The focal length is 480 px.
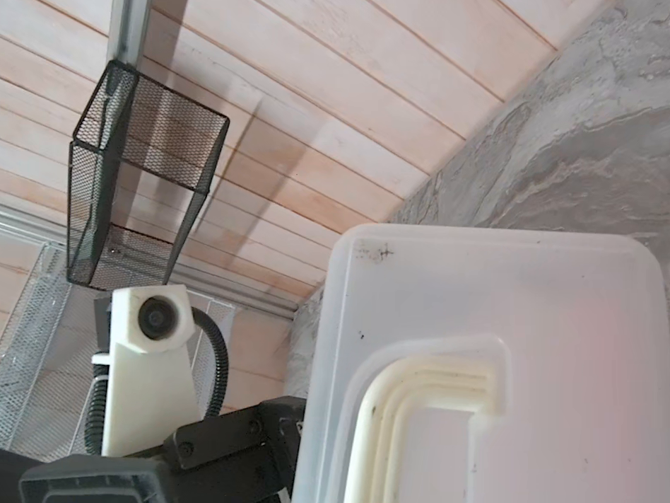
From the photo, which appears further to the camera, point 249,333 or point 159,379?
point 249,333

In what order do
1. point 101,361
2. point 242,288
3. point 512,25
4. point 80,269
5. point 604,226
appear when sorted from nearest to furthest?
point 101,361 < point 604,226 < point 512,25 < point 80,269 < point 242,288

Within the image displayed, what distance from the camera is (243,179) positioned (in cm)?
75.8

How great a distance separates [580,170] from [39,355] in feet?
2.602

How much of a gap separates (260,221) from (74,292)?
324 millimetres

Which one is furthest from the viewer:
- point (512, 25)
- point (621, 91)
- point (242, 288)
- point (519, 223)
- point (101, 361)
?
point (242, 288)

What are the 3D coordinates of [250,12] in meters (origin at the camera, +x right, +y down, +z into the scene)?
(-0.085, -0.235, 0.548)

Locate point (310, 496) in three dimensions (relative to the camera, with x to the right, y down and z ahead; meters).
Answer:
(-0.007, 0.070, 0.140)

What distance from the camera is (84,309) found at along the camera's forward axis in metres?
0.845

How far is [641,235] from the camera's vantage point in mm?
312

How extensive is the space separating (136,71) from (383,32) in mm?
269

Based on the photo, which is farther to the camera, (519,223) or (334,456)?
(519,223)

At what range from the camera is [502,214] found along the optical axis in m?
0.464

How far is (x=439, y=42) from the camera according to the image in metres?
0.526

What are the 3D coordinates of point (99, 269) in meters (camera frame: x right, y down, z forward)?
(-0.365, 0.031, 0.801)

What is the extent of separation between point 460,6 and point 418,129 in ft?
0.505

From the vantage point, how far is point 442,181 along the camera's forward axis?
0.597 metres

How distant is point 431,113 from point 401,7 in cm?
12.8

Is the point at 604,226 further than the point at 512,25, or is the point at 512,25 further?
the point at 512,25

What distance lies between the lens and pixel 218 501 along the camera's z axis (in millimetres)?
240

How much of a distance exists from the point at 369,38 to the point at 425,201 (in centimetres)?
19.1

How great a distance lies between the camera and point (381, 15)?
51.7cm

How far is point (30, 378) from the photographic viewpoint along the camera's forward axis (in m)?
0.761
